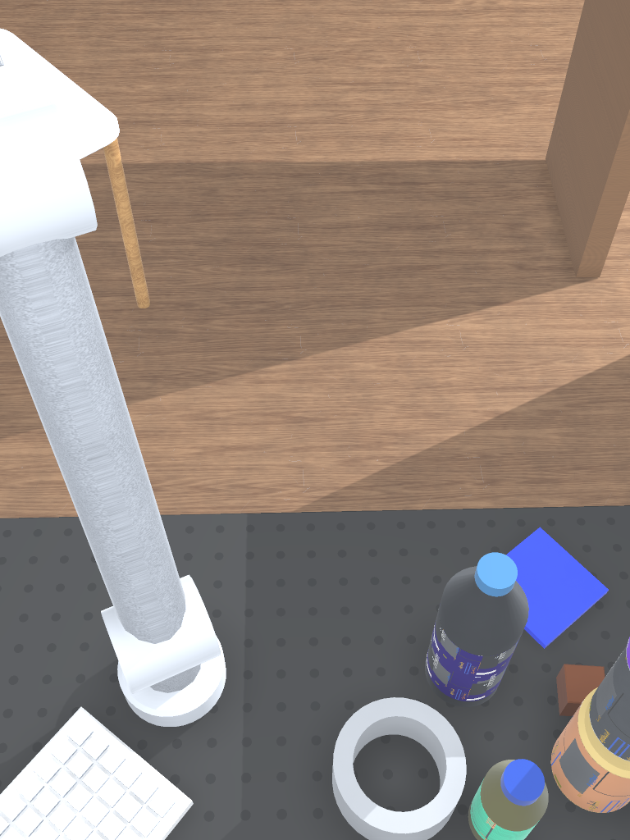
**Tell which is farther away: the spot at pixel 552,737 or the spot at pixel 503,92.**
Farther: the spot at pixel 503,92

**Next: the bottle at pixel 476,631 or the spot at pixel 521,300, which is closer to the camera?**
The bottle at pixel 476,631 sits closer.

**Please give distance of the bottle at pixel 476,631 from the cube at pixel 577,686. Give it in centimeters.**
About 15.4 cm, straight-line.

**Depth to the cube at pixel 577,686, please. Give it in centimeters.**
The depth is 82.2 cm.

